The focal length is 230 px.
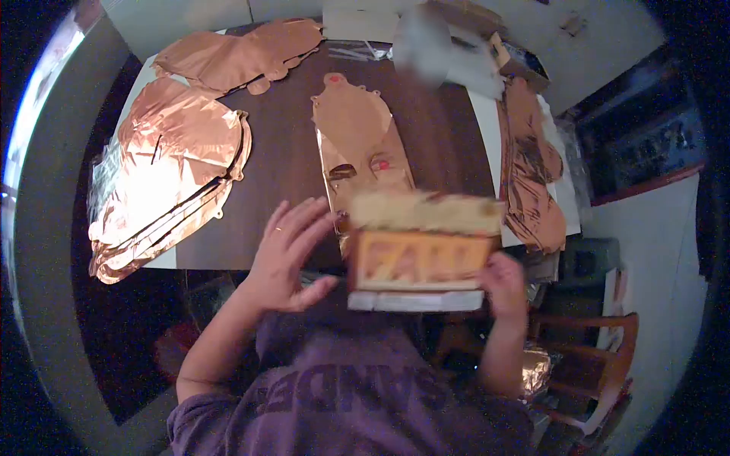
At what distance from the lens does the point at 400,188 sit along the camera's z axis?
1.105ft

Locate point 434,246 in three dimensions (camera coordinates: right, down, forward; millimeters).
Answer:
(93, 32, 281)

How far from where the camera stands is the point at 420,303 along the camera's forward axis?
0.953 ft

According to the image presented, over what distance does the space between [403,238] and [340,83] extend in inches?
11.44

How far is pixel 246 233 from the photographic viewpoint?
309mm

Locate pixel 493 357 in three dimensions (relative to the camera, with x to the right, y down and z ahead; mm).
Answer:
(230, 234, 302)

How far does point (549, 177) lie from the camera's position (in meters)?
0.41

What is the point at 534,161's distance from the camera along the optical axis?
40.9cm

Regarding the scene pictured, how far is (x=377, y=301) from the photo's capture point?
29.0 cm

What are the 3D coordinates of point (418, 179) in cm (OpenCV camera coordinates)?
(9.3, -6.6, 35.7)

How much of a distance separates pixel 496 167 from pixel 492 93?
0.621 feet

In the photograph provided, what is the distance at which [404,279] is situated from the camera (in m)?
0.29

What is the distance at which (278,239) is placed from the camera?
0.26 m

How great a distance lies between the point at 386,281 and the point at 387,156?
0.604 ft

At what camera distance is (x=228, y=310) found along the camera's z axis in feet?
0.81

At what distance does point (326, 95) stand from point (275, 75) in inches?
4.33

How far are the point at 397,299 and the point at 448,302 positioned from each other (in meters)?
0.07

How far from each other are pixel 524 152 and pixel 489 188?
15.7cm
